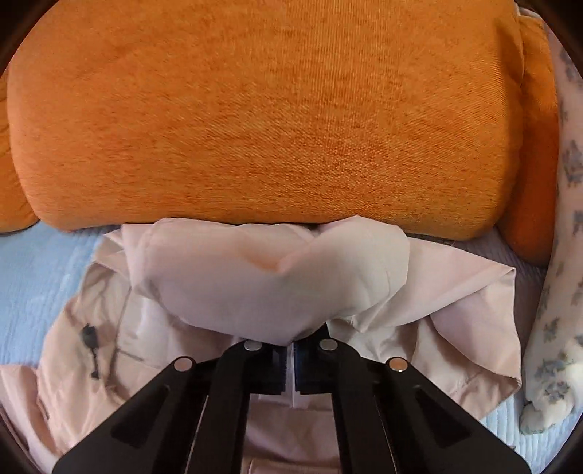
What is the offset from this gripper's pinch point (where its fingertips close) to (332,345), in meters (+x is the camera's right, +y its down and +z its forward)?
(0.015, 0.003, -0.050)

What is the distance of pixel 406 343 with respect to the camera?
0.107m

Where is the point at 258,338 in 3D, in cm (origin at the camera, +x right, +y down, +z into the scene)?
(-1.3, 3.8, 8.3)

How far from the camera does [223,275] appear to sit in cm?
8.1

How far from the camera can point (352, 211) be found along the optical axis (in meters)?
0.094

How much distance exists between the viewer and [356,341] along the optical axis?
0.106 m

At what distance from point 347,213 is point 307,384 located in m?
0.071

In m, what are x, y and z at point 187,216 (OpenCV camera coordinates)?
(-0.049, -0.013, 0.098)

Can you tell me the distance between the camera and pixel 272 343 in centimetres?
8.3

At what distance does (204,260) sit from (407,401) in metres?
0.087

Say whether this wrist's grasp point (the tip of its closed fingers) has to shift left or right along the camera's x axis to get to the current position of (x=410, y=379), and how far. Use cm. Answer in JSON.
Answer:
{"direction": "right", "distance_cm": 3.9}

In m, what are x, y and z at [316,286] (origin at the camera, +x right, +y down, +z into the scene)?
(0.009, 0.016, 0.081)

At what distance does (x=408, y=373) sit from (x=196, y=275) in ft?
0.287

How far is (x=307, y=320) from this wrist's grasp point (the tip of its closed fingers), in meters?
0.048

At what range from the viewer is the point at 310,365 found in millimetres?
75

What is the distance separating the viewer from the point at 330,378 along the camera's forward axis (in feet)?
0.225

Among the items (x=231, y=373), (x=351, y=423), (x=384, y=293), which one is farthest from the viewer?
(x=384, y=293)

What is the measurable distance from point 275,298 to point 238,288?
14 mm

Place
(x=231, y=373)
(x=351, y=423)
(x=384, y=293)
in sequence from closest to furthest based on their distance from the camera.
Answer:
(x=351, y=423), (x=231, y=373), (x=384, y=293)

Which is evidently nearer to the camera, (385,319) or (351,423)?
(351,423)

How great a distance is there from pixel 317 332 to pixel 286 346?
0.014 m

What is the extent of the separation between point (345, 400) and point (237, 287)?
54mm

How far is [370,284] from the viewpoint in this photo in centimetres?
8.4

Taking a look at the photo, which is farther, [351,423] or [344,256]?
[344,256]

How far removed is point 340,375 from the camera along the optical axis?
6.3 centimetres
